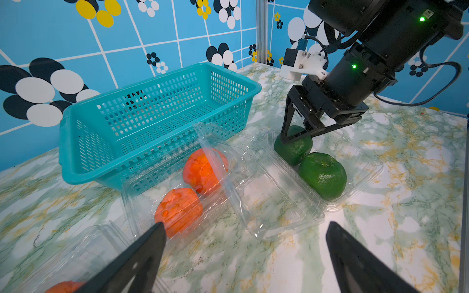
Is the tool tip left of the green fruit at (321, 171)? Answer yes or no.
=> yes
remaining gripper advance to the green fruit at (321, 171)? Answer in cm. Round it. Number only.
=> 15
side-to-side offset of the container at (362, 165) from fingertips
Answer in cm. Round it. Number only. Count right as positive.
=> +23
Is the container at (362, 165) beyond where the jaws end up after a 9.2 cm advance along their pointing direction? Answer yes or no.
=> yes
